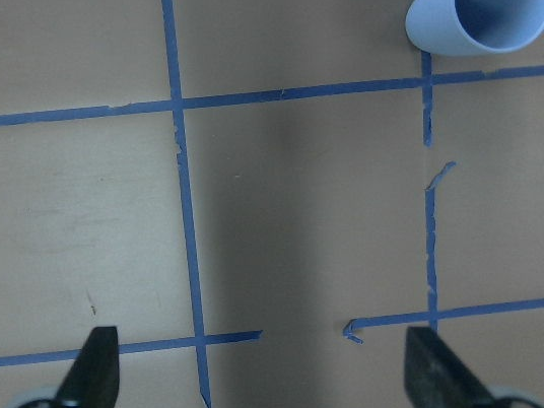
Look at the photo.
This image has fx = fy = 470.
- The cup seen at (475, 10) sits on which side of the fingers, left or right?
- Right, no doubt.
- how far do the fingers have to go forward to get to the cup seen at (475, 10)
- About 27.3 cm along the axis.
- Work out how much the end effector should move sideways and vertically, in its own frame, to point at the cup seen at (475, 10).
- Go 21.3 cm to the right and 17.0 cm up.
